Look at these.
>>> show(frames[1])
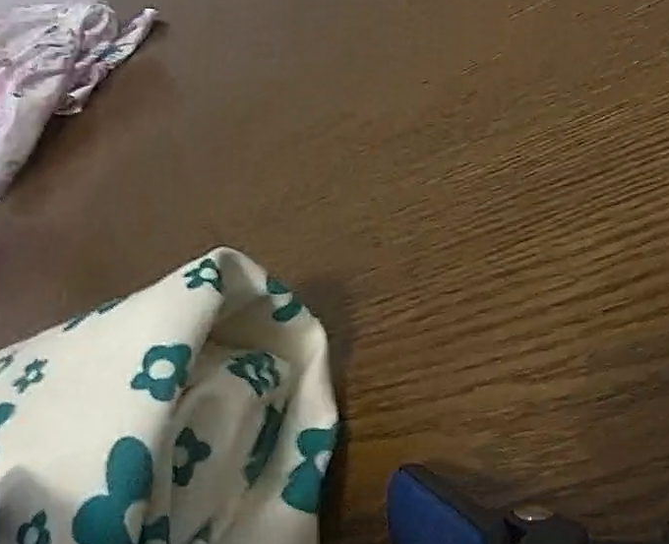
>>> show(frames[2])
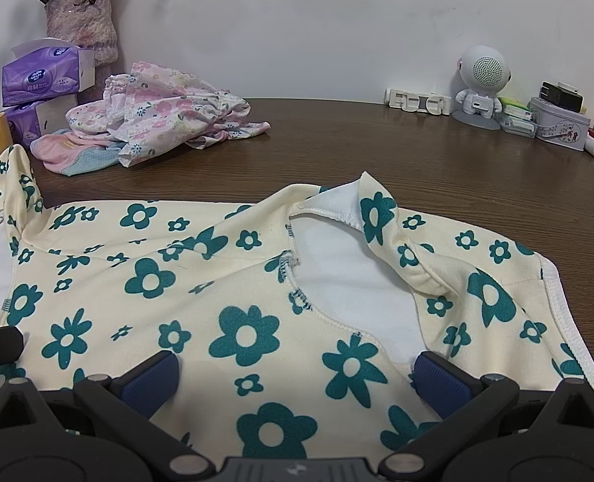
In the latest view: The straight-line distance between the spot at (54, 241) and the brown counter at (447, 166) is 0.367 m.
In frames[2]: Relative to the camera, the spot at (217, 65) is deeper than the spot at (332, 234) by 0.364 m.
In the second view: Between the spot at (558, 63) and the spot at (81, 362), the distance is 0.767 m.
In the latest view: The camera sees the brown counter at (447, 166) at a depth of 0.360 m.
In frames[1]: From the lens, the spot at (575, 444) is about 0.150 m away.
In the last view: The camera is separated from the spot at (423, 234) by 0.208 m.
